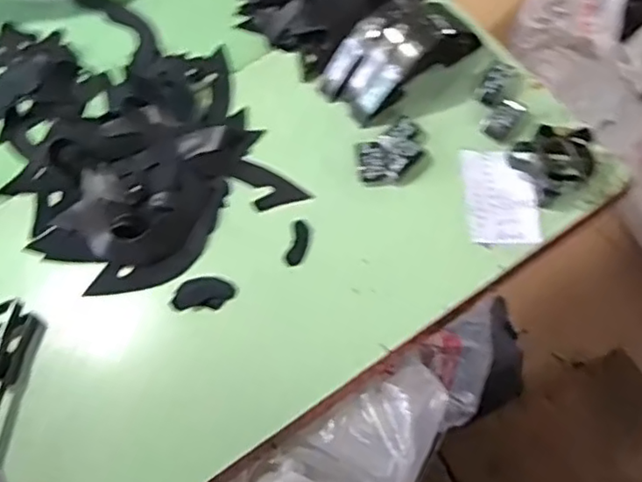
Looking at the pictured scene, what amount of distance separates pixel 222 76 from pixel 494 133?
450 millimetres

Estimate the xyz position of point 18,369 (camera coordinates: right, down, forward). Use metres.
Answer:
(-0.401, 0.170, 0.810)

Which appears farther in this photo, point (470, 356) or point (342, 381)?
point (470, 356)

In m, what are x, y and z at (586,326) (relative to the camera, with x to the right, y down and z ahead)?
(0.692, 0.223, 1.651)

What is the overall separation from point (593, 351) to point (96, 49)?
1.384 metres

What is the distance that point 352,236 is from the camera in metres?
0.918

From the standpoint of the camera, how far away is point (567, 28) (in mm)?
1675

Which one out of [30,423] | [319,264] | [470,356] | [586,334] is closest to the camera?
[30,423]

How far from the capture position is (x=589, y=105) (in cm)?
179.6

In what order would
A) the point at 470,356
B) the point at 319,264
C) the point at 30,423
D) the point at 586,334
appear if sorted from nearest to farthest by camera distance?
the point at 30,423 < the point at 319,264 < the point at 470,356 < the point at 586,334

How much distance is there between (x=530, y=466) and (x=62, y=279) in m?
1.131

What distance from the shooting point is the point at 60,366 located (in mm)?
820

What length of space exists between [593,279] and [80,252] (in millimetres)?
1297

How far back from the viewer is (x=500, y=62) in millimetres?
1021

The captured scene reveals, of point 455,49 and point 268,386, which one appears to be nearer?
point 268,386

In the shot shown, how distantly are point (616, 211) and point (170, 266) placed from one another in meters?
1.205

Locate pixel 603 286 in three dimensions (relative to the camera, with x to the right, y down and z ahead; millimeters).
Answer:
(732, 117, 1641)

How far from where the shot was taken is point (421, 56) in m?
0.957

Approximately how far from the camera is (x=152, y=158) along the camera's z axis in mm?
960

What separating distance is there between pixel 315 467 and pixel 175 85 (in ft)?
2.079

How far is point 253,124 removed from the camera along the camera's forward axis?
3.278 feet

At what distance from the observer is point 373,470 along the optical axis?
874 millimetres

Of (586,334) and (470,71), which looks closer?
(470,71)
